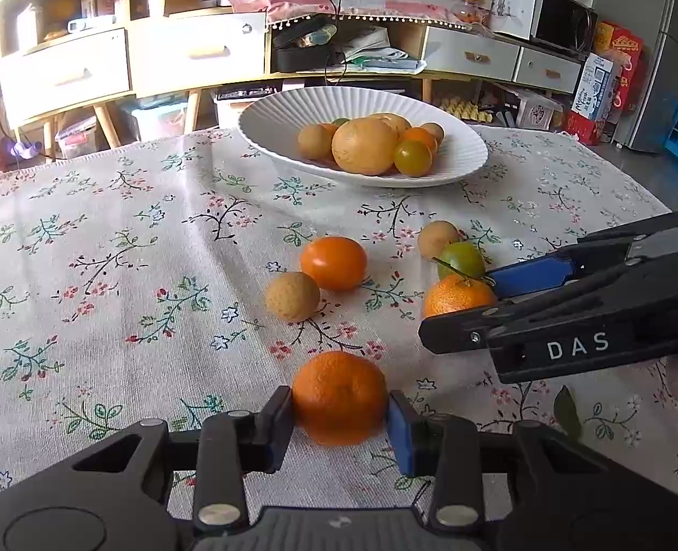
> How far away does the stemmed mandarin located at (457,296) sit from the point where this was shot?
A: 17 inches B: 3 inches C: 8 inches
C
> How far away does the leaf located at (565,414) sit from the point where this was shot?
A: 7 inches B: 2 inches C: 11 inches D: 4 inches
A
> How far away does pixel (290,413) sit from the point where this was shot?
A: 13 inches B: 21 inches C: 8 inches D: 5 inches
D
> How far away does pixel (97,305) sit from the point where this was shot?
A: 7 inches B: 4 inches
A
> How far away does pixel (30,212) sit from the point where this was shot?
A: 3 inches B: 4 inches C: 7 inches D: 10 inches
D
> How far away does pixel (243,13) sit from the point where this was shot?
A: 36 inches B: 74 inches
A
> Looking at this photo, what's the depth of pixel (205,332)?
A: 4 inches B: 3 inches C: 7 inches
C
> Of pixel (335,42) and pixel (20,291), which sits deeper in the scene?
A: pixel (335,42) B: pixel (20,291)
A
